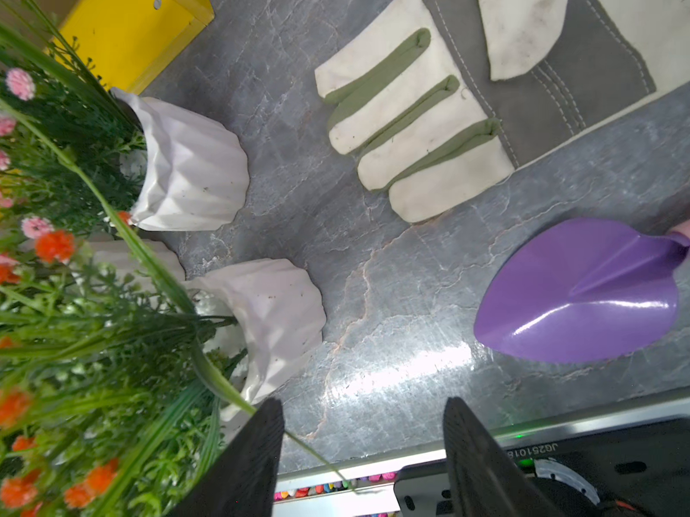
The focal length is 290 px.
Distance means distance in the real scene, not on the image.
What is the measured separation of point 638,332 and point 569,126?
11.0 cm

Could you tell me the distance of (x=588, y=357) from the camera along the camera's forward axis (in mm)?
161

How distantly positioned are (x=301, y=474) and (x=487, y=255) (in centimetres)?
23.8

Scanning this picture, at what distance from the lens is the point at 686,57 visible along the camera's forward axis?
0.137m

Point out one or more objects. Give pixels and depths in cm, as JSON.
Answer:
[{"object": "purple trowel", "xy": [581, 291], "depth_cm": 15.5}]

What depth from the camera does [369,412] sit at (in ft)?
0.764

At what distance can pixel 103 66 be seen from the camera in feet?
0.978

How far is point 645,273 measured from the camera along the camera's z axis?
0.455 ft

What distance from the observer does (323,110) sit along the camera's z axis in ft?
0.734

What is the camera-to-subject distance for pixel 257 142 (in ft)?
0.819

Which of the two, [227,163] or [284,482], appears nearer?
[227,163]

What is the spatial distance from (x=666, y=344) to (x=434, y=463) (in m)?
0.162

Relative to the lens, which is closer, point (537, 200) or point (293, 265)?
point (537, 200)

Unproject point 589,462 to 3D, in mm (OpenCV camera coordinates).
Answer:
(150, 117, 172)

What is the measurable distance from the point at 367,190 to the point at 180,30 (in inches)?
8.49

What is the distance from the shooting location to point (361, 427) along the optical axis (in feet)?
0.778

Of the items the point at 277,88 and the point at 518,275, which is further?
the point at 277,88

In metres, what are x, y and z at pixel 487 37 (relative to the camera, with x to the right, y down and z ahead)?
(0.086, -0.124, 0.166)
